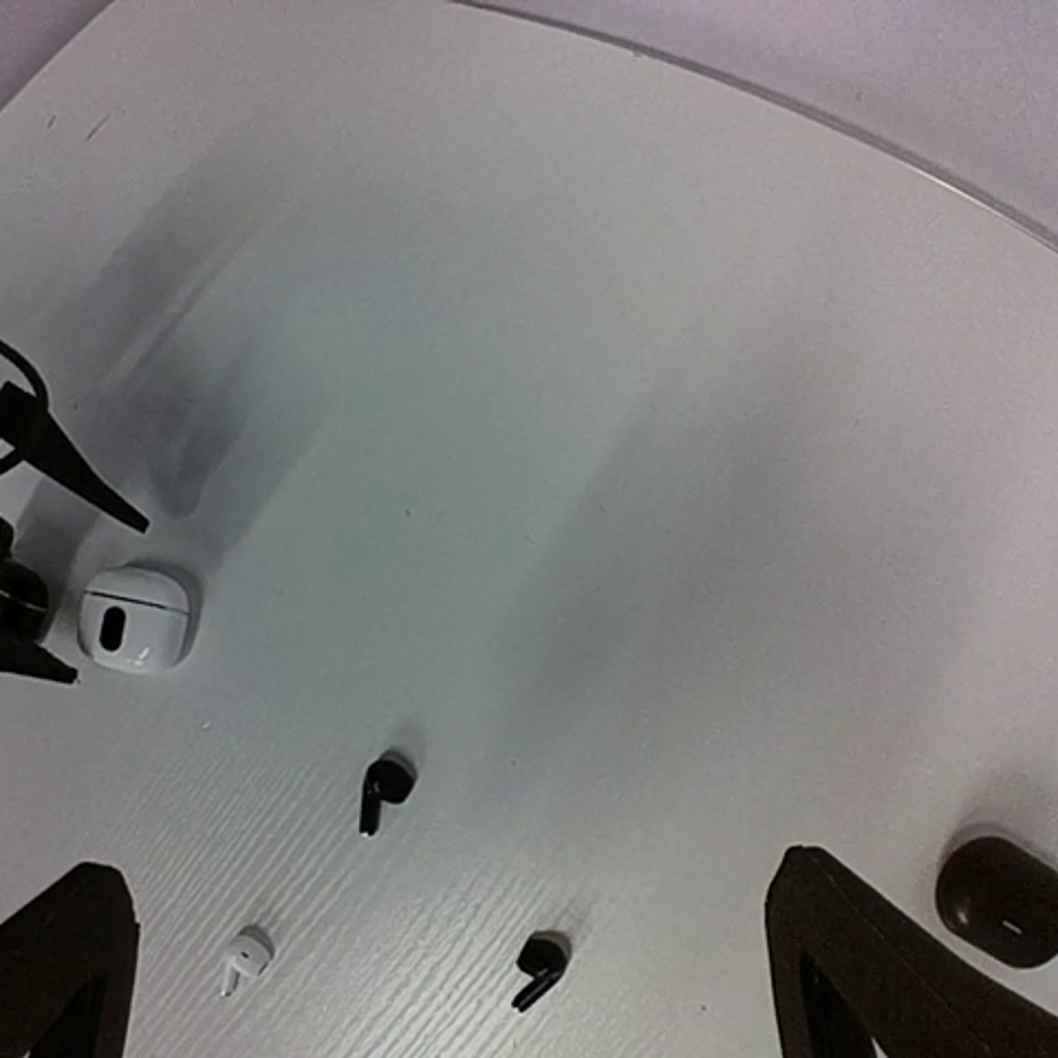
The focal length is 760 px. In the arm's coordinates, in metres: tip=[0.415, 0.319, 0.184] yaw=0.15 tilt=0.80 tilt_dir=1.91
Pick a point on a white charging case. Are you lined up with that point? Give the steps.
White charging case: at (135, 622)
Going straight down, the gripper lands at: (544, 824)
Offset right in the picture ~ -0.165 m
Offset up in the picture ~ 0.080 m
Picture right, in the arm's axes = (cos(yaw), sin(yaw)) = (cos(0.15), sin(0.15)) = (0.989, 0.149)
Picture up, in the arm's axes = (-sin(yaw), cos(yaw)) = (-0.149, 0.989)
Move = offset right * picture right + offset up * picture up = -0.165 * (0.989, 0.149) + 0.080 * (-0.149, 0.989) = (-0.175, 0.055) m
Goal = tip + move = (0.415, 0.319) + (-0.175, 0.055) = (0.240, 0.374) m
Length of the move = sqrt((-0.175)**2 + 0.055**2) = 0.183 m
Lined up (within 0.02 m)? 0.183 >= 0.02, so no
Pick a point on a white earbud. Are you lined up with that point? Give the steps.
White earbud: at (247, 959)
Going straight down, the gripper lands at: (544, 824)
Offset right in the picture ~ -0.120 m
Offset up in the picture ~ -0.061 m
Picture right, in the arm's axes = (cos(yaw), sin(yaw)) = (cos(0.15), sin(0.15)) = (0.989, 0.149)
Picture up, in the arm's axes = (-sin(yaw), cos(yaw)) = (-0.149, 0.989)
Move = offset right * picture right + offset up * picture up = -0.120 * (0.989, 0.149) + (-0.061) * (-0.149, 0.989) = (-0.110, -0.078) m
Goal = tip + move = (0.415, 0.319) + (-0.110, -0.078) = (0.305, 0.241) m
Length of the move = sqrt((-0.110)**2 + (-0.078)**2) = 0.135 m
Lined up (within 0.02 m)? 0.135 >= 0.02, so no
